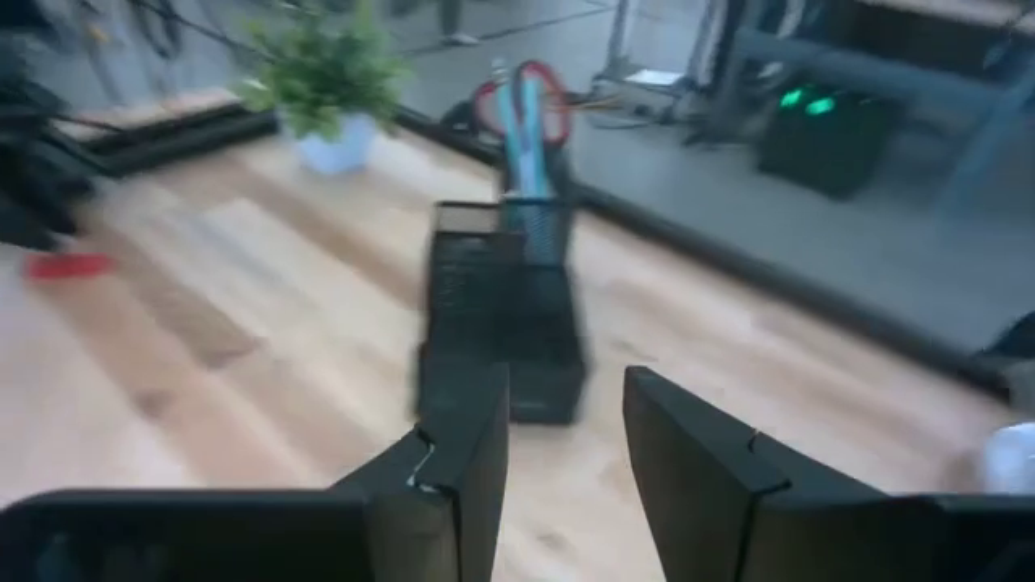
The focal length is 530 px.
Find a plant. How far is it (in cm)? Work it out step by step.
Position in the image: (329, 71)
Edges: (255, 73), (401, 68)
Apparent size = sqrt((401 - 255)**2 + (73 - 68)**2) = 146 px
Real size ~ 13.2 cm
Depth = focal length * real size / apparent size = 530 * 13.2 / 146 = 47.9 cm
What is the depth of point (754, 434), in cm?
7.5
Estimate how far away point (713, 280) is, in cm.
47.6
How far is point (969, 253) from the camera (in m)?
2.245
